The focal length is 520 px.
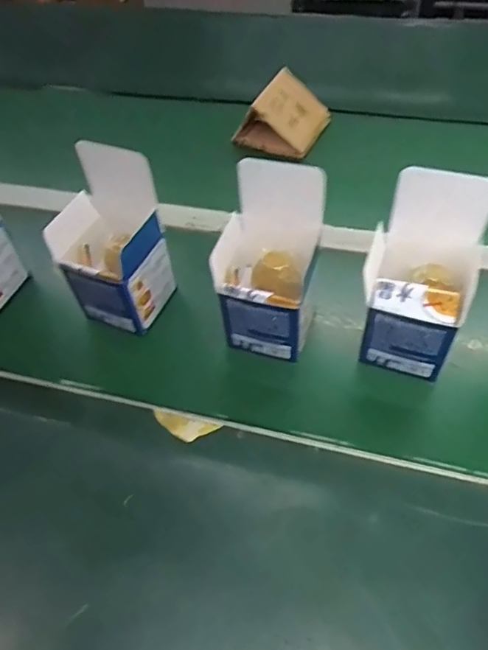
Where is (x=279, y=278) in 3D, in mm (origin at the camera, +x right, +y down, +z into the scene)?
(34, -45, 504)

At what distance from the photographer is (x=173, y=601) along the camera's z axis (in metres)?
0.42

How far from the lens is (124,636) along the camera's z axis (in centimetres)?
40.7

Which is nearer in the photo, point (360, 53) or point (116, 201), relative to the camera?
point (116, 201)

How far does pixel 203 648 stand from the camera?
15.69 inches

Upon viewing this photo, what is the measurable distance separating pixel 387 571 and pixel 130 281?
0.34m

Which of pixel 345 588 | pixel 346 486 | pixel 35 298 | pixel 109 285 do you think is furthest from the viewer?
pixel 35 298

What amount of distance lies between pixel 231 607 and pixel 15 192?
1.962 ft

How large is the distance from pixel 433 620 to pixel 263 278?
0.32m

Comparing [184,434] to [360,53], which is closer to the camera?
[184,434]

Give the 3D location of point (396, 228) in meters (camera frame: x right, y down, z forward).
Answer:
(0.143, -0.090, 0.486)

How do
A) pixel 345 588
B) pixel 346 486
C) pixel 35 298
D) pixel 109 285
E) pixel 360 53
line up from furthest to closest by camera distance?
1. pixel 360 53
2. pixel 35 298
3. pixel 109 285
4. pixel 346 486
5. pixel 345 588

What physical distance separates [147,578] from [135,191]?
35.2 cm

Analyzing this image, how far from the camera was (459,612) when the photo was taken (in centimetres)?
39.6

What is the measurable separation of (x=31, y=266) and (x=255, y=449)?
14.01 inches

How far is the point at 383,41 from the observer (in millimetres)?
926

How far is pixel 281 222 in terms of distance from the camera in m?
0.49

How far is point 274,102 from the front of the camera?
0.73 m

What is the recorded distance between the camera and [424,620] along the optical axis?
1.301 feet

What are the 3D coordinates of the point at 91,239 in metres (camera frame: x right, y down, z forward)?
(-0.162, -0.092, 0.553)

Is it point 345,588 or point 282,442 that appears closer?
point 345,588

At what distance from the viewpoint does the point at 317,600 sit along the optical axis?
0.41 m

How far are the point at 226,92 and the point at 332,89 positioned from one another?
0.858 ft
